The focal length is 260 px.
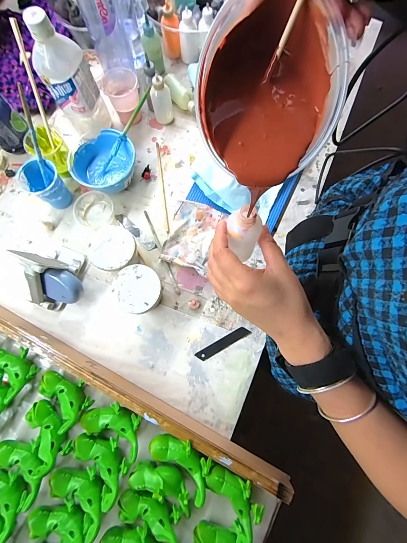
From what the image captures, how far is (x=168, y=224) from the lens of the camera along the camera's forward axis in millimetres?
482

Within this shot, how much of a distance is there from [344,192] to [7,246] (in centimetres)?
57.4

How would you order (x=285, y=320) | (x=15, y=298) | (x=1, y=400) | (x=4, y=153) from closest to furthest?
(x=285, y=320) < (x=1, y=400) < (x=15, y=298) < (x=4, y=153)

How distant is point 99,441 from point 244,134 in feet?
1.454

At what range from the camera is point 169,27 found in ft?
1.624

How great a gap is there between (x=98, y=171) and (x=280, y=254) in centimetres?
39.7

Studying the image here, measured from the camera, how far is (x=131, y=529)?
1.183ft

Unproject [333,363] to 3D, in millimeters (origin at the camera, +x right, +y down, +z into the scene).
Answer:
(119, 84, 236)

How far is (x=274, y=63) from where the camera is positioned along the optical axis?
19.5 cm

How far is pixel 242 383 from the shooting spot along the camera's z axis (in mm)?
421

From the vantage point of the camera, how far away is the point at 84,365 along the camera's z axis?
0.391 m

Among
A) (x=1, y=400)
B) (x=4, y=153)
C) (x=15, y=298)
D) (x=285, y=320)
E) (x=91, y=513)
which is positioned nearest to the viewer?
(x=285, y=320)

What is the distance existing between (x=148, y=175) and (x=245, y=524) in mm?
569

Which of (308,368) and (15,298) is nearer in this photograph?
(308,368)

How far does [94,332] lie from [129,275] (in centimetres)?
13.4

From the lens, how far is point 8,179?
50.7 cm

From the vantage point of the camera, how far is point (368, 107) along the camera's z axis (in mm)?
396

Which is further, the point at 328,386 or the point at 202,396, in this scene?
the point at 202,396

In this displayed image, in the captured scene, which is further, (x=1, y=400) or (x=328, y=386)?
(x=1, y=400)

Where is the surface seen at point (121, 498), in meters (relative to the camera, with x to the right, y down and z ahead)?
(-0.114, 0.317, 0.361)

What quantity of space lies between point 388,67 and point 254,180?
336 millimetres

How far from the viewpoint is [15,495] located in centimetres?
37.0

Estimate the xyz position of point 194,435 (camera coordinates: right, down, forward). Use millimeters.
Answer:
(-12, 230, 362)
